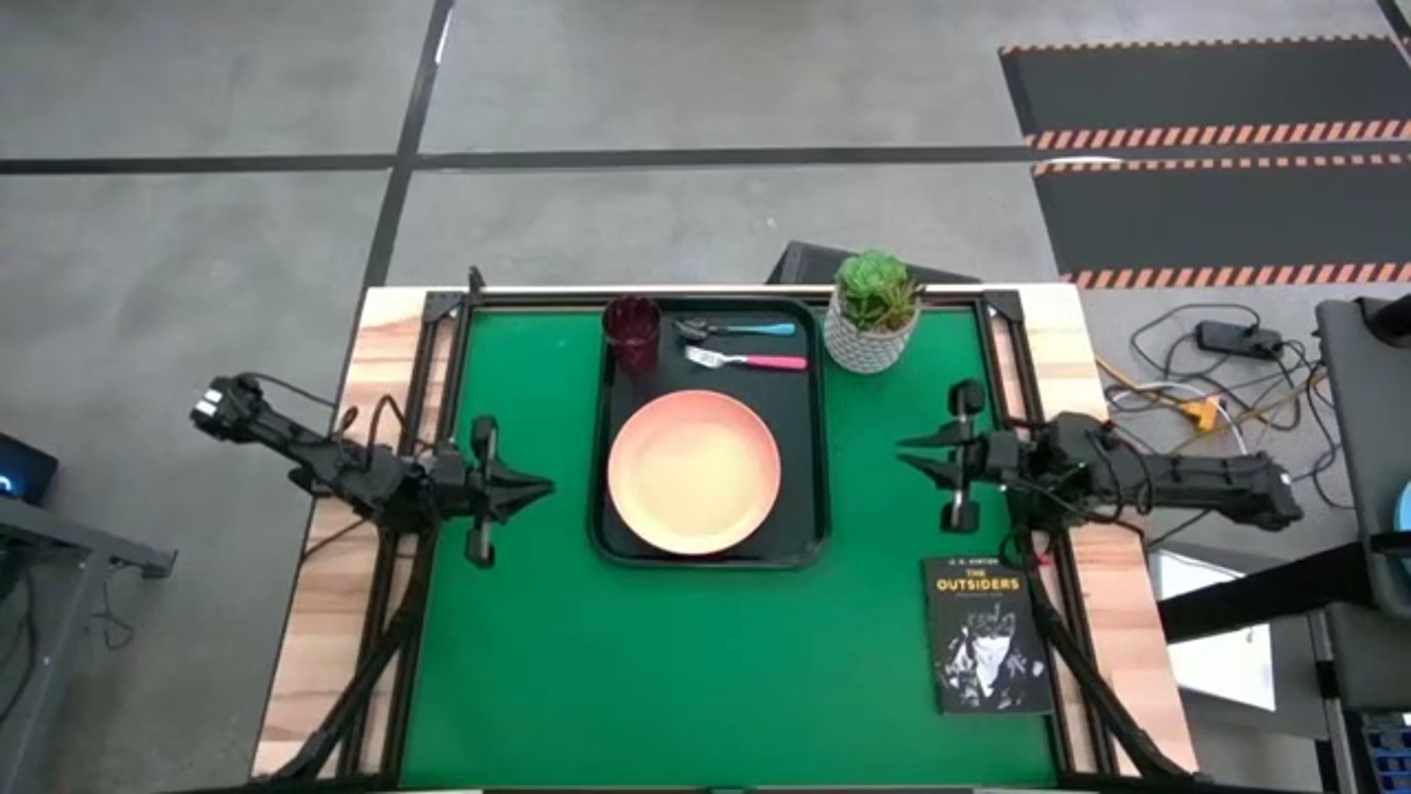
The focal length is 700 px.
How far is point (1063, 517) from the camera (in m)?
0.914
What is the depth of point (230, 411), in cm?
86.4
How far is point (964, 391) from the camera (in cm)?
85.5
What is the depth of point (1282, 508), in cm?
84.9
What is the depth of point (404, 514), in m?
0.840
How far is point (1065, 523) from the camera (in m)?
0.932
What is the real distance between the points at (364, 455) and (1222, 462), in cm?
100.9
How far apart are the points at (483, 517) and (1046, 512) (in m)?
0.722
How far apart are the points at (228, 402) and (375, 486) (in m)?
0.270
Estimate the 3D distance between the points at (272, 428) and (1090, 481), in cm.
98.8
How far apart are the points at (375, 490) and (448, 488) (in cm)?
7.4
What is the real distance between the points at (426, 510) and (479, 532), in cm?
7.9
